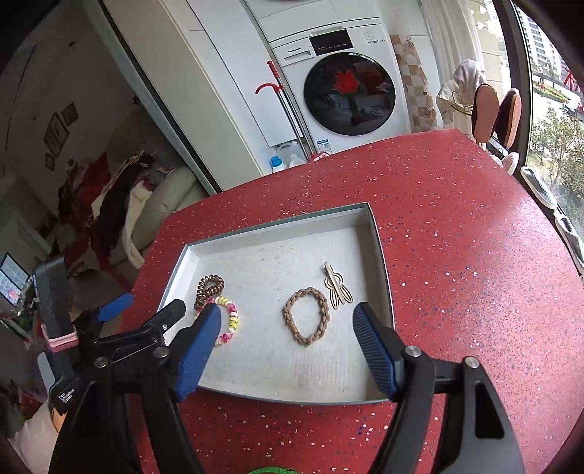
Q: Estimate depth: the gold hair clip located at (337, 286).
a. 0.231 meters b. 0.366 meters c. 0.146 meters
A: a
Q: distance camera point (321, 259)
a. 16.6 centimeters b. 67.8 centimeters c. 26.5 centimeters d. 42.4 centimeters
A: c
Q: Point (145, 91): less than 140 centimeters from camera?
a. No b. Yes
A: b
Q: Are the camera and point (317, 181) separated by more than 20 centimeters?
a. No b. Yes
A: b
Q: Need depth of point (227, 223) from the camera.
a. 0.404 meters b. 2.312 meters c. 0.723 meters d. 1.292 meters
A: a
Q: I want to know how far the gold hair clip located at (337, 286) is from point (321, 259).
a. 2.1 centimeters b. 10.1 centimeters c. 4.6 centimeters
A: c
